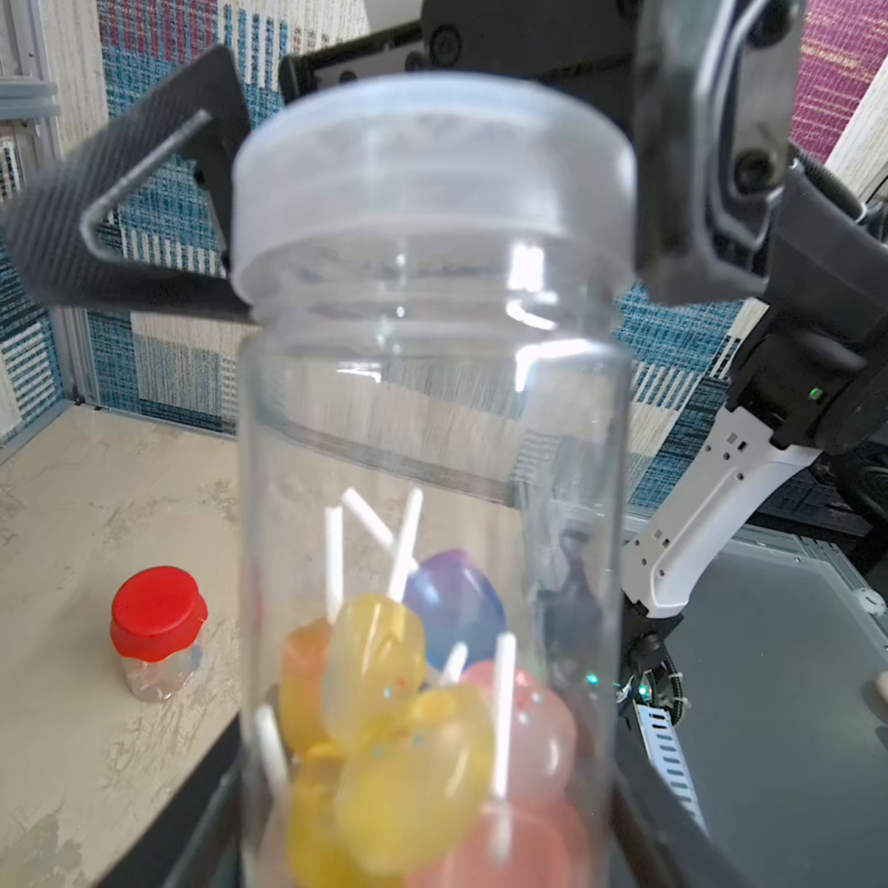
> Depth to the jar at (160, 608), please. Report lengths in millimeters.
409 mm
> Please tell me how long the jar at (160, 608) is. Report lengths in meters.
0.111 m
